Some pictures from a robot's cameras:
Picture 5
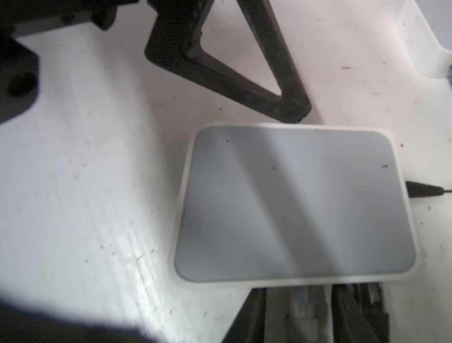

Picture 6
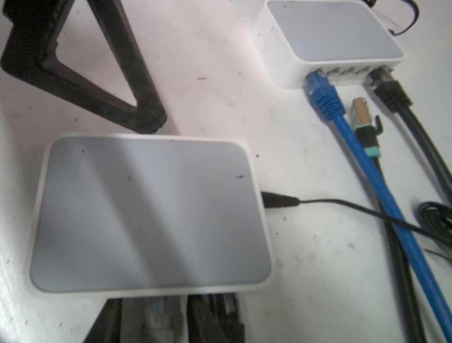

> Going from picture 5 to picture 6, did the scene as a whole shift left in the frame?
Yes
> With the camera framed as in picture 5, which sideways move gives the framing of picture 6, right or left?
Right
